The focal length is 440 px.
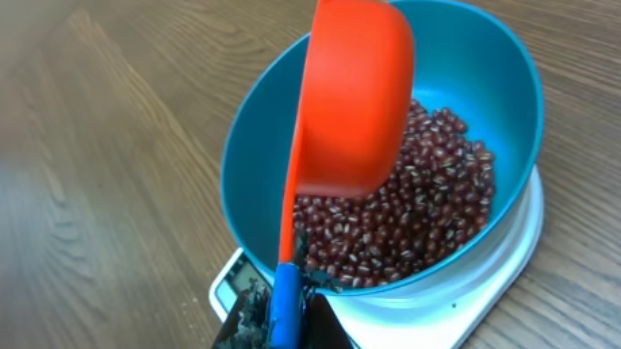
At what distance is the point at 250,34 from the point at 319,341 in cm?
45.8

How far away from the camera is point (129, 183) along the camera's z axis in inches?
18.16

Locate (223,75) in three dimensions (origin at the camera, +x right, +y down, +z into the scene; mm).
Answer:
(-95, -109, 472)

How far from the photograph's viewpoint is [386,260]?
229 millimetres

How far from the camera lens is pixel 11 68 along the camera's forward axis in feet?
2.63

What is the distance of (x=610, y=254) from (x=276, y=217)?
7.09 inches

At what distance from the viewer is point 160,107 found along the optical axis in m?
0.50

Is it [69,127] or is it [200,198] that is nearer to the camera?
[200,198]

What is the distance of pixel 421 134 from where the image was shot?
0.876 ft

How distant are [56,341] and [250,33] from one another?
0.36 meters

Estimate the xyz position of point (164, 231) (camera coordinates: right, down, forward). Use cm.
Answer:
(-13.4, 5.2, 40.2)

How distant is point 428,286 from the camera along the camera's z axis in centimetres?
21.8

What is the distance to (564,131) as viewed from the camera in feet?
0.90

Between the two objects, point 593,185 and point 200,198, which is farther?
point 200,198

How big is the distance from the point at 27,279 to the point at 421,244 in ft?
1.45

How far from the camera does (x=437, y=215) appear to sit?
0.762ft

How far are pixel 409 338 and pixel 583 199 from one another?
0.415 feet

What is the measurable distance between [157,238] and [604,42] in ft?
1.25

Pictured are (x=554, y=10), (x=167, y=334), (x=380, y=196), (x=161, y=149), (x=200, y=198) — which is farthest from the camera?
(x=161, y=149)

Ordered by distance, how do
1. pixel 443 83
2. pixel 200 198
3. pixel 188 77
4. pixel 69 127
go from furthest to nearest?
pixel 69 127, pixel 188 77, pixel 200 198, pixel 443 83

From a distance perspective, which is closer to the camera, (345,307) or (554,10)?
(345,307)

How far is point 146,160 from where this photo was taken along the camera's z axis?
0.47m

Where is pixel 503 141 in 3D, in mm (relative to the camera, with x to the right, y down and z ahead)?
(104, -18, 239)
